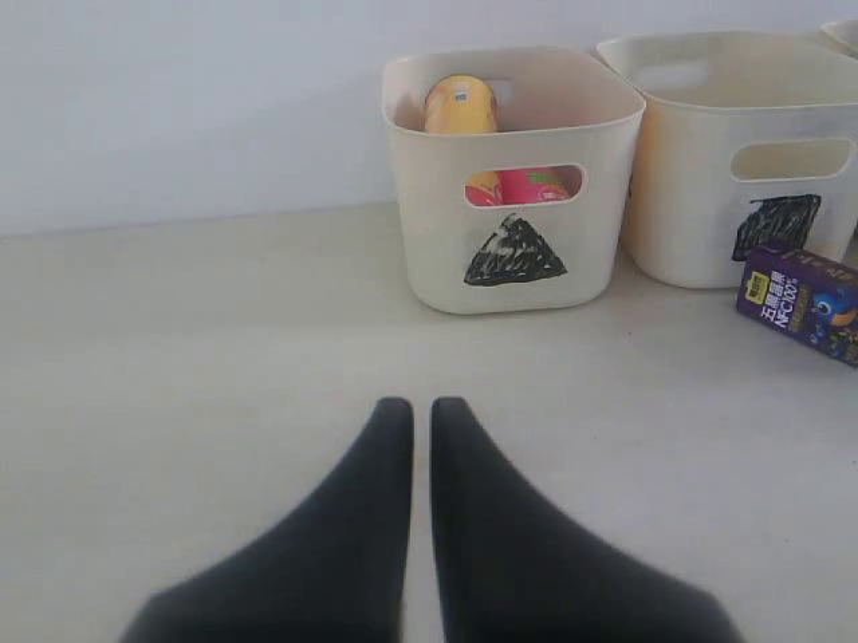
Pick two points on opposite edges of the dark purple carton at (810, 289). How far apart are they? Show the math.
Actual size ≈ 5.8 cm
Edges: (791, 337), (824, 258)
Size in the image = √((824 - 791)² + (337 - 258)²) = 86 px
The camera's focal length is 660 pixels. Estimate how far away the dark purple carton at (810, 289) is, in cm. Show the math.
Depth = focal length · actual size / size in the image = 660 · 5.8 / 86 = 44.5 cm
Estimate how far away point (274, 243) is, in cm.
63.7
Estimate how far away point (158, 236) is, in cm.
66.6
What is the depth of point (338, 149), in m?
0.68
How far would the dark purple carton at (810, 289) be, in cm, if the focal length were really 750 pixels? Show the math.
Depth = focal length · actual size / size in the image = 750 · 5.8 / 86 = 50.6 cm
